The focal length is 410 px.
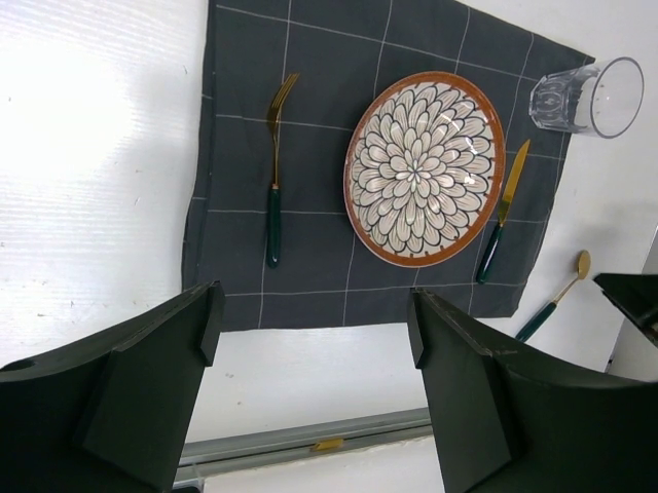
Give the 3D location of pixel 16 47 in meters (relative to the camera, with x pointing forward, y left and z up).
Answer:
(0.292, 0.228, 0.148)

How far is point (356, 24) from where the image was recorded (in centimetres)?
38.5

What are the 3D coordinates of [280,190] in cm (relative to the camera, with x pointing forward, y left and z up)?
(39.9, 4.8, 5.9)

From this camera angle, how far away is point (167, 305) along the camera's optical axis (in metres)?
0.121

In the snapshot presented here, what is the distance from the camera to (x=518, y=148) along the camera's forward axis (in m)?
0.511

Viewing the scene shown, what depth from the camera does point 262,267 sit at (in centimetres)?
41.6

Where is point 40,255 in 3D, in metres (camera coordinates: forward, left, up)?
(0.340, 0.245, -0.004)

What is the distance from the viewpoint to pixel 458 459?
9.9 cm

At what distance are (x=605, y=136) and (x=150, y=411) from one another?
1.708ft

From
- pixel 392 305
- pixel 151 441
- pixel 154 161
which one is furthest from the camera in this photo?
pixel 392 305

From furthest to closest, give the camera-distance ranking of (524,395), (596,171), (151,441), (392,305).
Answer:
1. (596,171)
2. (392,305)
3. (151,441)
4. (524,395)

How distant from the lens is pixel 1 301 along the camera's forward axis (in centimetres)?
33.9

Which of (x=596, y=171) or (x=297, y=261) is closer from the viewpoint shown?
(x=297, y=261)

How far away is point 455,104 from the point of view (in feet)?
1.429

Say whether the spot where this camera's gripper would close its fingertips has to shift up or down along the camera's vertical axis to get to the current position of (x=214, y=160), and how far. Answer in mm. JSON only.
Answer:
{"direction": "up", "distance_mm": 98}

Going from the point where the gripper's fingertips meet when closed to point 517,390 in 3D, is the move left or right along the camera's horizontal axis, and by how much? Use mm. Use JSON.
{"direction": "right", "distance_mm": 38}

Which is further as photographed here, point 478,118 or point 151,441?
point 478,118

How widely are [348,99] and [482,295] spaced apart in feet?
1.062

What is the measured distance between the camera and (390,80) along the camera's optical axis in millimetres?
417

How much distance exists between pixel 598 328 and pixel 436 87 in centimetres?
55.7

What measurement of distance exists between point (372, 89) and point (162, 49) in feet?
0.655

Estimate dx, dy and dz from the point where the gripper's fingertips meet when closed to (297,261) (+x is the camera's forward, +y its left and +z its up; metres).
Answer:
(0.281, 0.027, 0.005)

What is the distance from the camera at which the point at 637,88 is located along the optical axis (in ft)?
1.459

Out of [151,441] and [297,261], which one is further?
[297,261]

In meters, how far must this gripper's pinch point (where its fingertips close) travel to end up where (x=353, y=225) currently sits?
0.263

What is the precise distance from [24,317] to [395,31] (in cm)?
43.8

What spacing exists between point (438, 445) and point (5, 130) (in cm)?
36.6
